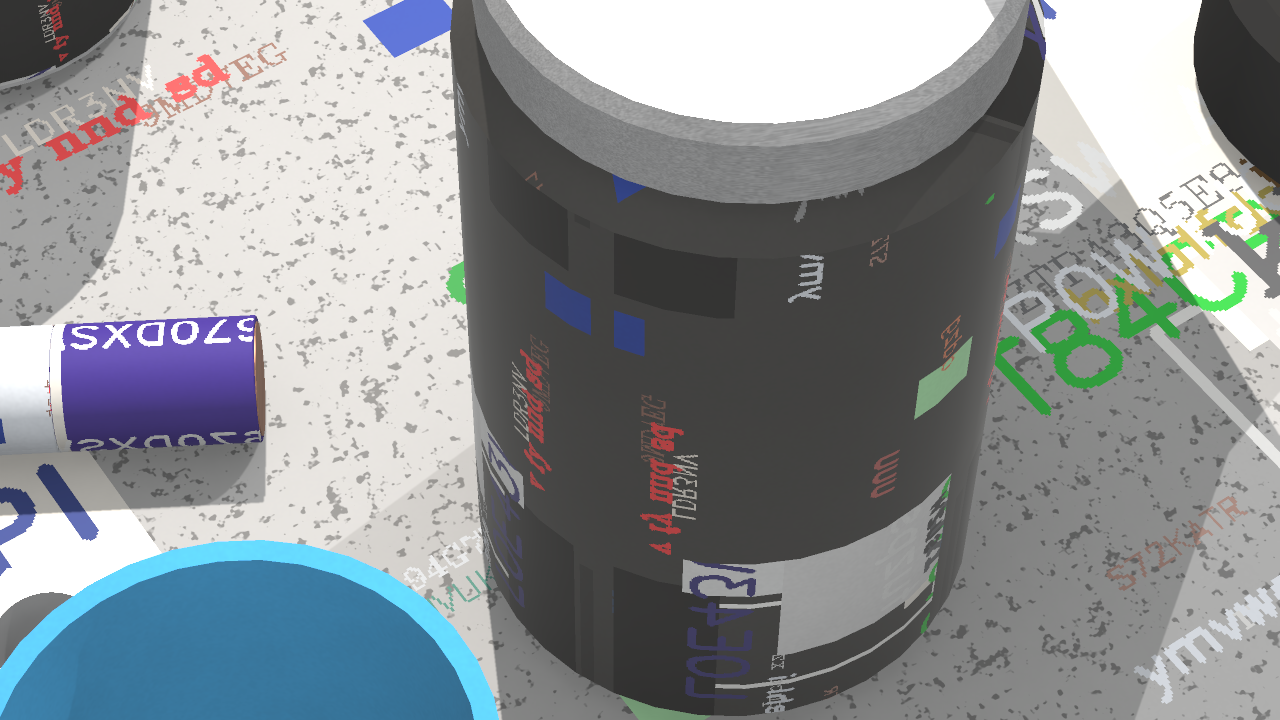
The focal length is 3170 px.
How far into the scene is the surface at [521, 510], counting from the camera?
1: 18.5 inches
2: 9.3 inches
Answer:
1: 18.5 inches
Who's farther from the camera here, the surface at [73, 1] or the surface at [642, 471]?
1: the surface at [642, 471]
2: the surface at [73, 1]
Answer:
2: the surface at [73, 1]
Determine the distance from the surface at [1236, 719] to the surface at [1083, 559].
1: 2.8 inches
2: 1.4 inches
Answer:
2: 1.4 inches
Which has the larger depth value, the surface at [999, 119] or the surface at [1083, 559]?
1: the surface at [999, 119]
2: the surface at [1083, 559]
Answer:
2: the surface at [1083, 559]
